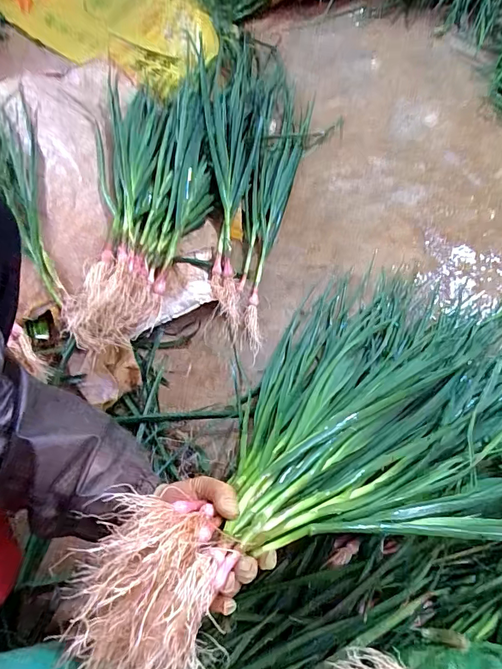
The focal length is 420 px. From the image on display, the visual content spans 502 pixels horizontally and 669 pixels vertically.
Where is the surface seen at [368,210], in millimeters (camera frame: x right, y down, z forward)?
(237, -236, 849)

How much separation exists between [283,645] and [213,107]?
941mm

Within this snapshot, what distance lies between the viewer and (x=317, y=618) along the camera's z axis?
15.82 inches

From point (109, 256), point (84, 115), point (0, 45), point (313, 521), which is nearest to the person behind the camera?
point (313, 521)

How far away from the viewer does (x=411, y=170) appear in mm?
866

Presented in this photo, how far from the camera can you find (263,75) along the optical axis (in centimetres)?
105.2

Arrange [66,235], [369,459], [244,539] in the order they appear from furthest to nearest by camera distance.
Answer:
[66,235]
[369,459]
[244,539]

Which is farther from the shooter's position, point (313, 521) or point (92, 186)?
point (92, 186)

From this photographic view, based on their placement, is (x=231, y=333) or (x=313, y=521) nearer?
(x=313, y=521)

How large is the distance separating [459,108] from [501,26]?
0.281 metres

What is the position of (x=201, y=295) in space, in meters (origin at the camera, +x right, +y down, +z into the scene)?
(-0.078, -0.058, 0.717)

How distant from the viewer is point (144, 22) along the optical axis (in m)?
1.168

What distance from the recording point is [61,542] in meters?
0.553

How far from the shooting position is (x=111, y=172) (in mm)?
829

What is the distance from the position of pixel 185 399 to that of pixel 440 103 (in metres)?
0.858

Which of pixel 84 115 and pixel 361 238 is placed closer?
pixel 361 238

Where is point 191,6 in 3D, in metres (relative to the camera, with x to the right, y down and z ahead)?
(-0.131, -0.765, 1.118)

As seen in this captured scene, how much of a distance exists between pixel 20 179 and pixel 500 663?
1018mm

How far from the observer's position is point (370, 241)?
0.803m

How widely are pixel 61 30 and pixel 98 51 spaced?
0.438 ft

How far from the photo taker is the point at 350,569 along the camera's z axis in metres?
0.415

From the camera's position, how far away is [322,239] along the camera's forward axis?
822 millimetres

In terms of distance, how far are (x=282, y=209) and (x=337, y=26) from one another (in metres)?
0.515
